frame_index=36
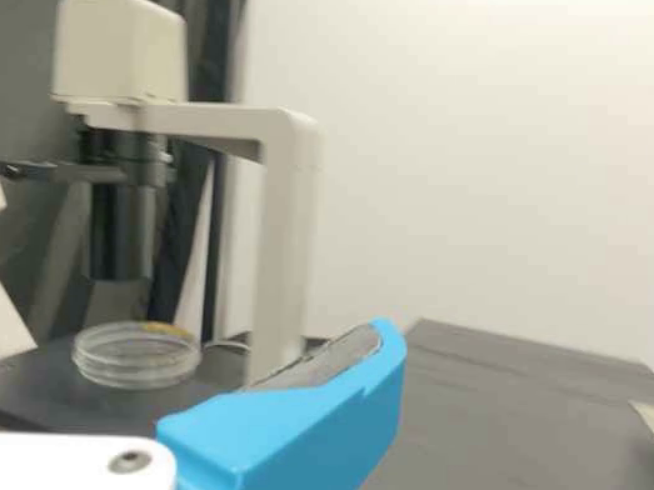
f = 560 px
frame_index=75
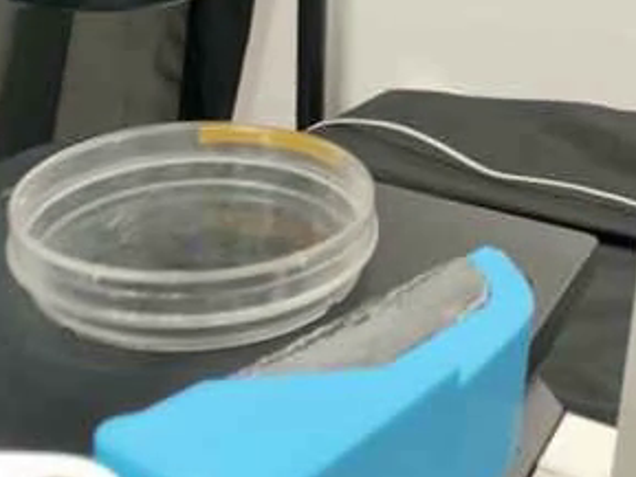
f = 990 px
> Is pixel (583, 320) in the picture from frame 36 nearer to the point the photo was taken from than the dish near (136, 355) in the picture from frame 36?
No.
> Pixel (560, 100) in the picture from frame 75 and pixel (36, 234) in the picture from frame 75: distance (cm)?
69.3
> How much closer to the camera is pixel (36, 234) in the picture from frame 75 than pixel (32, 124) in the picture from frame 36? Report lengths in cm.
59.1
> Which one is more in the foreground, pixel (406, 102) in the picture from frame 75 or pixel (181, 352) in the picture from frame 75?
pixel (181, 352) in the picture from frame 75
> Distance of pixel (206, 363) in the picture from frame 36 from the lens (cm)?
45.4
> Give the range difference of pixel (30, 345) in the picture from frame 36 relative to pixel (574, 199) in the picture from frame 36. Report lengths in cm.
-41.2
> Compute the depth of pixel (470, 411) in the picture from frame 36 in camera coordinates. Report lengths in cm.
47.6
